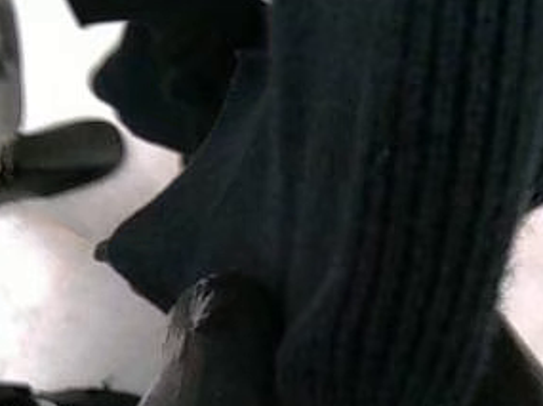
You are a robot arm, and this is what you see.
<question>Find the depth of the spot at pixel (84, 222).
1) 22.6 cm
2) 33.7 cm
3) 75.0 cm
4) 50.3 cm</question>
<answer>3) 75.0 cm</answer>
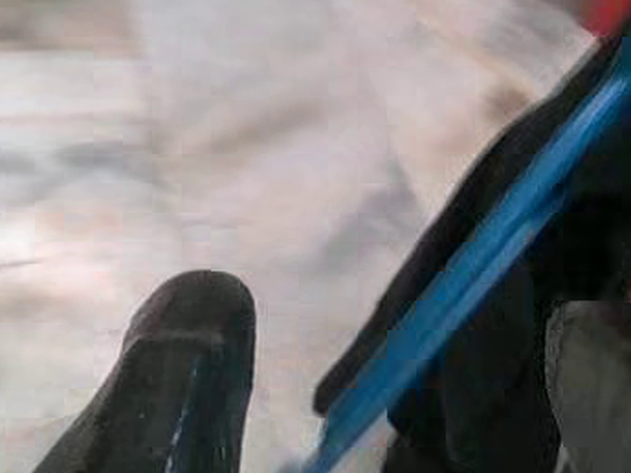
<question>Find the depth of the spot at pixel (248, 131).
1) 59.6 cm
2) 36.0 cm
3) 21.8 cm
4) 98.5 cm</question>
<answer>4) 98.5 cm</answer>
